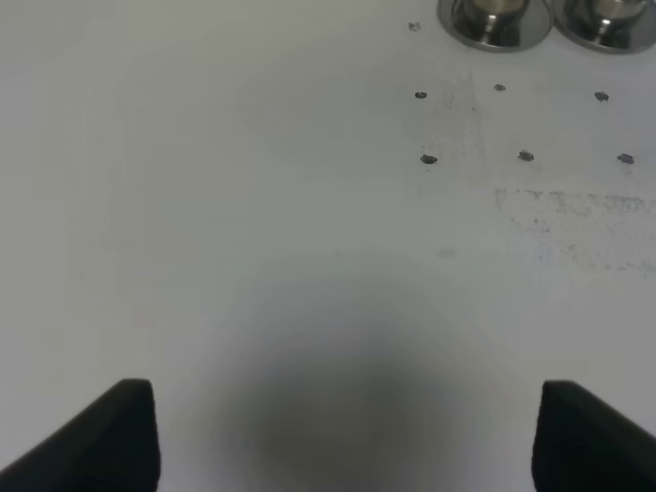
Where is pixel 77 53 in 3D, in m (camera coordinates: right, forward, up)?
(-0.194, 0.489, 0.146)

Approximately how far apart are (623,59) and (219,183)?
334mm

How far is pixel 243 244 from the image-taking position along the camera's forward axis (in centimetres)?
38.6

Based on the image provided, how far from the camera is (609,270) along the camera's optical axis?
14.97 inches

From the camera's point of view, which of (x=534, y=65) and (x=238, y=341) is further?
(x=534, y=65)

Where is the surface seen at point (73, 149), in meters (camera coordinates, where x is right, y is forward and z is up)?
(-0.173, 0.430, 0.064)

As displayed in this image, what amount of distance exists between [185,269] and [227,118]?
0.431ft

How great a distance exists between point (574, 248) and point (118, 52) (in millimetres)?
365

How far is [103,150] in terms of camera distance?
43.0 cm

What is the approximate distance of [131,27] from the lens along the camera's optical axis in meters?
0.51

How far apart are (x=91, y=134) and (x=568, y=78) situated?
35.6cm

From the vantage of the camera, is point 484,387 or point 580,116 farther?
point 580,116

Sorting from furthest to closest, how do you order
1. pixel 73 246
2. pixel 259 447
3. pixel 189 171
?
1. pixel 189 171
2. pixel 73 246
3. pixel 259 447

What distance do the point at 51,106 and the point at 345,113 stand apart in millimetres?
212

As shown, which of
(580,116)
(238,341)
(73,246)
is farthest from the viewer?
(580,116)

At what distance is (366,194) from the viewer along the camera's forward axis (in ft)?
1.35

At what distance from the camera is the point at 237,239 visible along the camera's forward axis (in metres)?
0.39

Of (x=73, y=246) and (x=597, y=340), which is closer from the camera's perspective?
(x=597, y=340)

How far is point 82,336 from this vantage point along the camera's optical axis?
1.140 ft

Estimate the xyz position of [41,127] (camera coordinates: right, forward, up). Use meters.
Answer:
(-0.200, 0.441, 0.080)

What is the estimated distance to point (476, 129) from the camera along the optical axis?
1.475ft

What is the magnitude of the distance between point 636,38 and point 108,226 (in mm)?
428

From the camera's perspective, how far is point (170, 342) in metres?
0.35
